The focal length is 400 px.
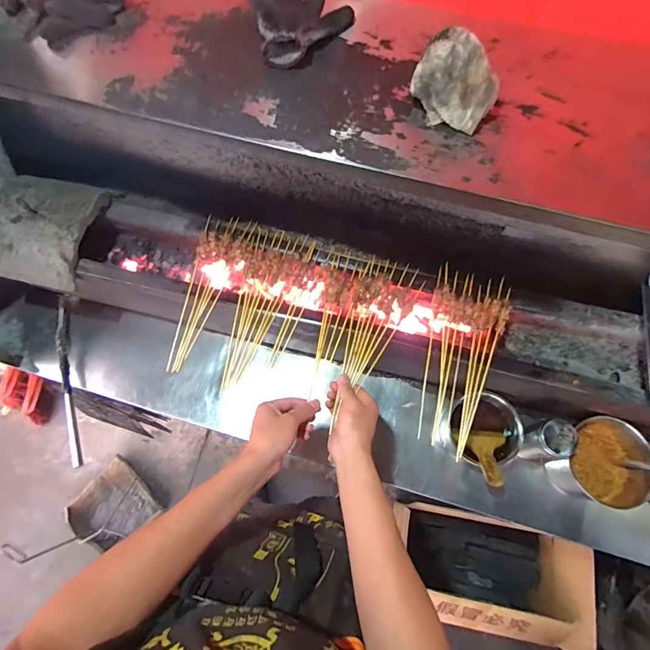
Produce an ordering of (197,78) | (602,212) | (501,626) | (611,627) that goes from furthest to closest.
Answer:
(611,627) → (501,626) → (197,78) → (602,212)

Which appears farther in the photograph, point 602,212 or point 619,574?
point 619,574

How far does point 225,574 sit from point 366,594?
0.563ft

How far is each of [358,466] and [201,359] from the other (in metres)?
0.465

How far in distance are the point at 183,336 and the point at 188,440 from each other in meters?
0.989

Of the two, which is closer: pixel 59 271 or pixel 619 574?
pixel 59 271

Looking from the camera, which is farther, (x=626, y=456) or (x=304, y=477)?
(x=304, y=477)

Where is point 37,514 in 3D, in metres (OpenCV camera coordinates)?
(-1.055, 0.698, 1.480)

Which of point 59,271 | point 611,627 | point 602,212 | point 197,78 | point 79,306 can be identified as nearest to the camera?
point 602,212

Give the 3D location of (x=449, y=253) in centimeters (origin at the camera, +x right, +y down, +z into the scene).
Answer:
(24.8, -14.2, 80.0)

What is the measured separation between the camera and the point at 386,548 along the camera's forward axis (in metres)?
0.491

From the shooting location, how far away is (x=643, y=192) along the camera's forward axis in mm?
537

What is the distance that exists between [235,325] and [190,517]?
31.2 centimetres

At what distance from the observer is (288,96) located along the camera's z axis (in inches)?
23.67

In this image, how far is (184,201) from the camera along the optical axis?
1052mm

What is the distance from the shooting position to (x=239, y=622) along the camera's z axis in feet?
1.268

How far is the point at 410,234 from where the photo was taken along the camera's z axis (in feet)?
2.634

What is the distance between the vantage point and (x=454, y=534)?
52.76 inches

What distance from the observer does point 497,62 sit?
610 mm

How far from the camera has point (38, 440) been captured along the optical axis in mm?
1516

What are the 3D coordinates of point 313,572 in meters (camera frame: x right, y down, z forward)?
(-0.014, 0.316, 0.514)

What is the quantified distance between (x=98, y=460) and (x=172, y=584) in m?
1.294
